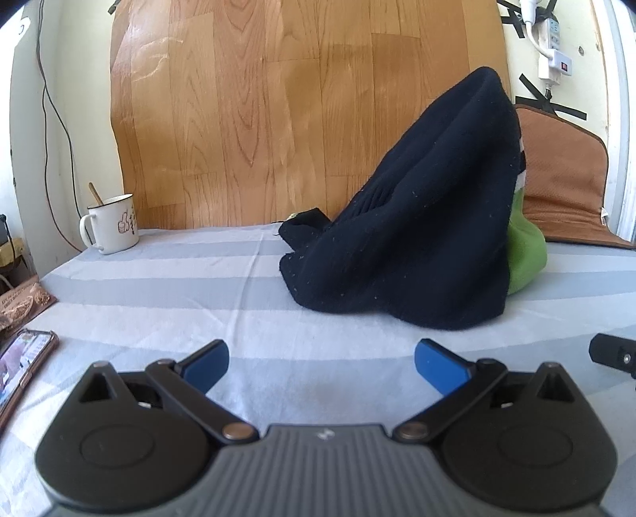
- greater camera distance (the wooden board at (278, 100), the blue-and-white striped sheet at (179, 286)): the wooden board
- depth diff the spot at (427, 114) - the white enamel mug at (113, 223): -197 mm
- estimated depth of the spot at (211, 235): 478 mm
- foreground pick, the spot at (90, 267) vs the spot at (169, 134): the spot at (90, 267)
